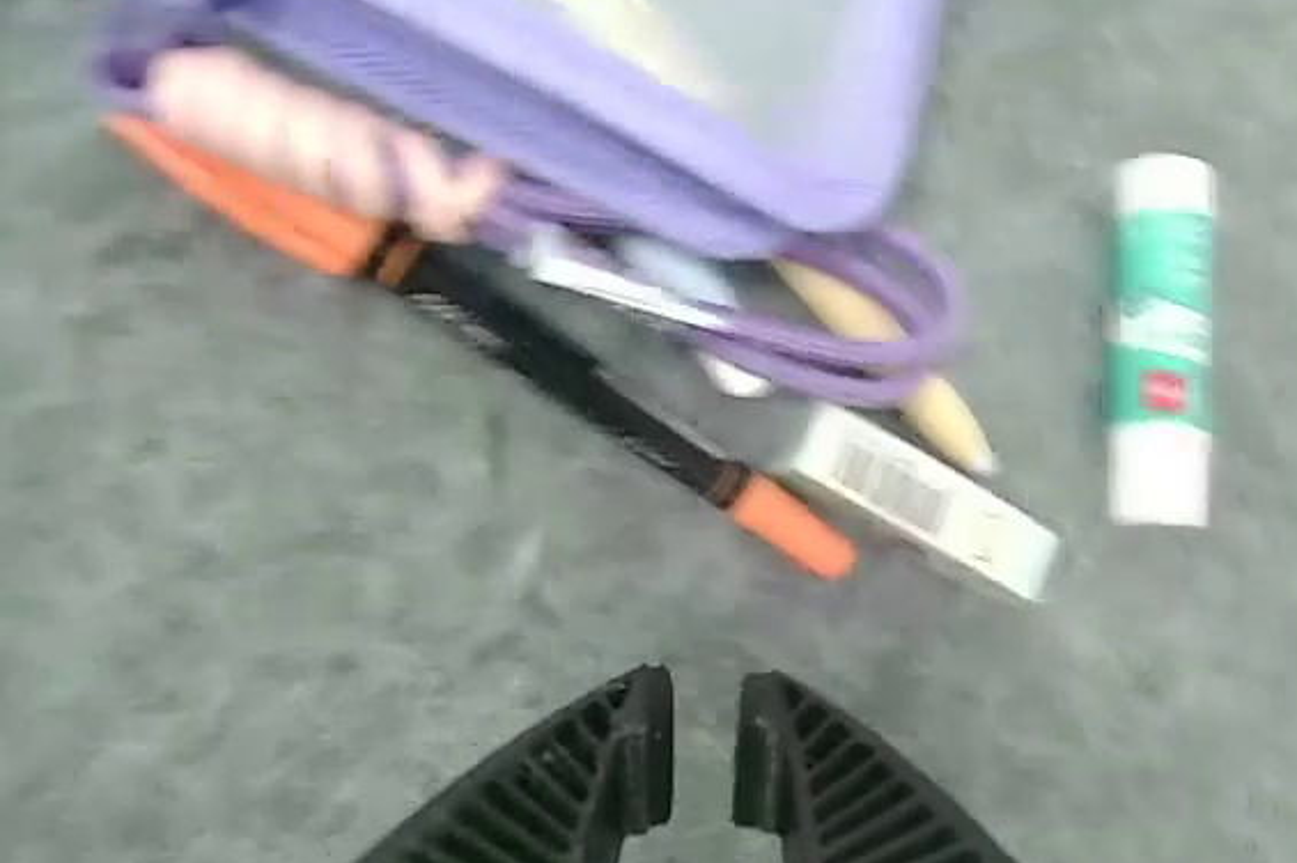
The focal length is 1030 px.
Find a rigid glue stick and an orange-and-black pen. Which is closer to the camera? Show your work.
Rigid glue stick: pixel (1160, 347), depth ~ 22.7 cm
Orange-and-black pen: pixel (324, 237), depth ~ 16.6 cm
Comparison: 16.6 < 22.7
Answer: orange-and-black pen
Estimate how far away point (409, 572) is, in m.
0.176
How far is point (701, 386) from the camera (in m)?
0.199
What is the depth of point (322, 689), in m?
0.170
